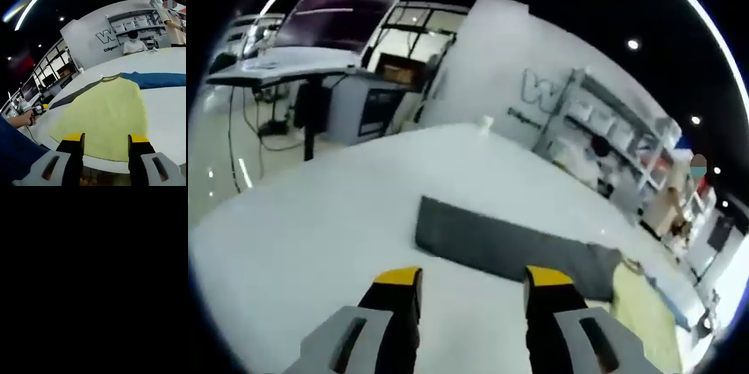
<question>Depth reading at the blue sleeve at (164, 79) (centimeters)?</question>
<answer>22.4 centimeters</answer>
<question>Is the spot at pixel (71, 124) more distant from the camera than 13 centimeters? Return a boolean.</question>
<answer>true</answer>
<question>What's the camera depth reading for the spot at pixel (63, 127) (centimeters)?</question>
<answer>30.2 centimeters</answer>
<question>Give me the range from the camera to the spot at pixel (71, 52). Report lengths in centimeters.</question>
<answer>266.0 centimeters</answer>
<question>Checking: how far is the spot at pixel (60, 59) from my camera right now (centimeters)?</question>
<answer>378.0 centimeters</answer>
<question>What's the z-distance of the spot at pixel (149, 112) from the camera (centimeters)?</question>
<answer>17.1 centimeters</answer>
<question>Which is further off, the spot at pixel (158, 106) or the spot at pixel (92, 164)?</question>
<answer>the spot at pixel (158, 106)</answer>
<question>Let me check the distance from the spot at pixel (92, 164) to the blue sleeve at (164, 79). Report lengths in centimeters.</question>
<answer>36.8 centimeters</answer>
